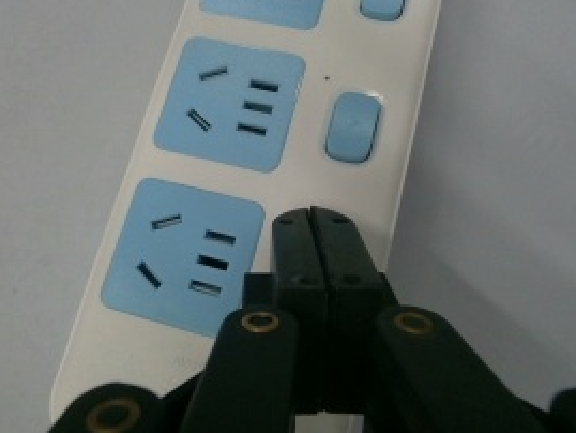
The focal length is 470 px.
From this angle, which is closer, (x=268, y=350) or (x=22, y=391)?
(x=268, y=350)

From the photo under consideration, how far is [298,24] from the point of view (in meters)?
0.125

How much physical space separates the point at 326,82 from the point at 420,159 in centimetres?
4.4

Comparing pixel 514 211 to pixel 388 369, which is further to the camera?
pixel 514 211

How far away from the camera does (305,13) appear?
12.5cm

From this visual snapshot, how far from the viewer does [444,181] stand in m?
0.145

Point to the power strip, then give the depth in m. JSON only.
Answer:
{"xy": [236, 170], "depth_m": 0.116}

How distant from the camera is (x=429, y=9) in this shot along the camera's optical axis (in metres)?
0.125

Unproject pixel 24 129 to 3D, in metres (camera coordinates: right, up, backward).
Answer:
(-0.091, 0.030, -0.154)

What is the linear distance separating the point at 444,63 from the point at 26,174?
0.470ft

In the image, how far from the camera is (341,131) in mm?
117

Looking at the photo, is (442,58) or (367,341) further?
(442,58)

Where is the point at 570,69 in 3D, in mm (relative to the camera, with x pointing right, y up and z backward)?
(89, 46, -151)

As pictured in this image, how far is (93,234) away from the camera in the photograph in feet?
0.475

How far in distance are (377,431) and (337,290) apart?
0.022 m

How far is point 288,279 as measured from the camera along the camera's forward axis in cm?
7.6

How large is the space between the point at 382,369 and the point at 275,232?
0.121 ft

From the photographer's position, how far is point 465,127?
14.9 centimetres
